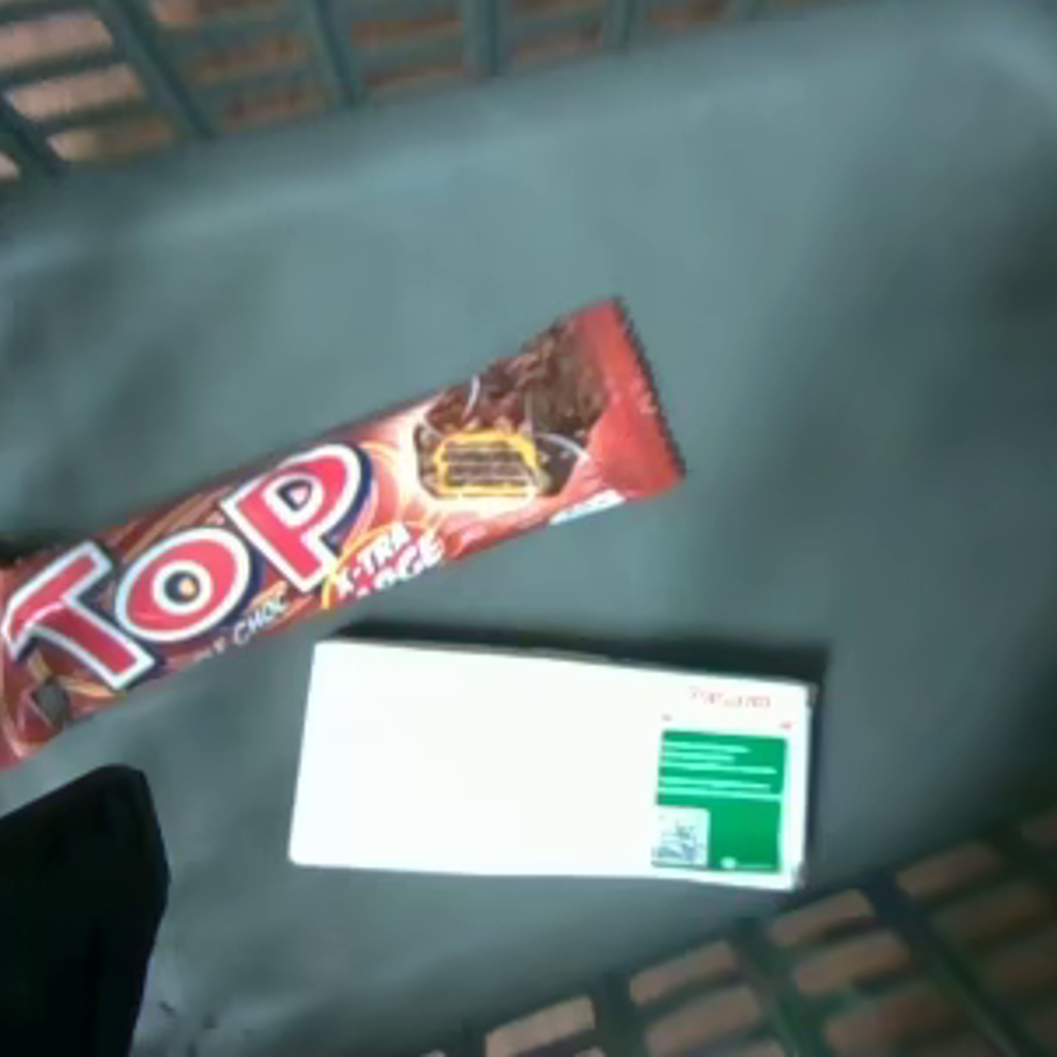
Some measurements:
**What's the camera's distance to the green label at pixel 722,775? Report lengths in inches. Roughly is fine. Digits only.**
11

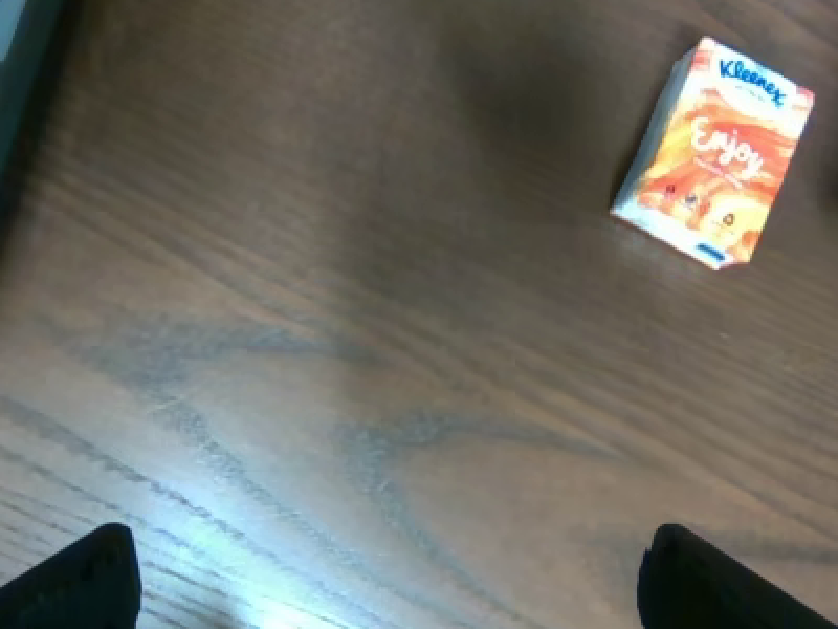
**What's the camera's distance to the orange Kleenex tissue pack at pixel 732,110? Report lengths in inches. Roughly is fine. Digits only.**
10

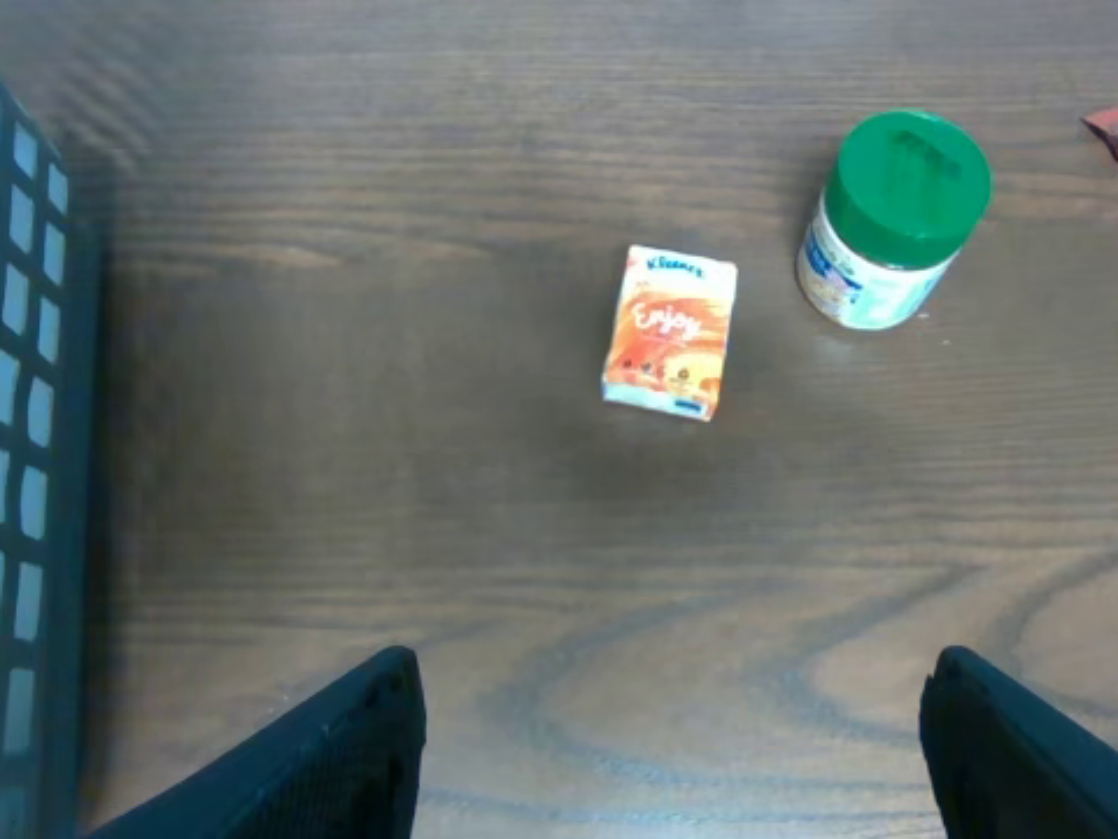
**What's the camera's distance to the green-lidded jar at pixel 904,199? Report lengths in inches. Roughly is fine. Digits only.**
12

